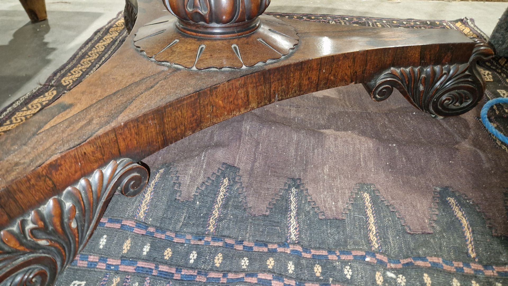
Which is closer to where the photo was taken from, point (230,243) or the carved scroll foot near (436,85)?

Point (230,243).

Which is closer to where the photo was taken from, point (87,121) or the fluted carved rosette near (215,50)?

Point (87,121).

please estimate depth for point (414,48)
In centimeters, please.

Looks like 81.3 centimeters.

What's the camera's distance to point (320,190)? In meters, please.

0.802 meters or so.

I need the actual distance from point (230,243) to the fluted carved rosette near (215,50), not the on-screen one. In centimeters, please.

28.1 centimeters or so.

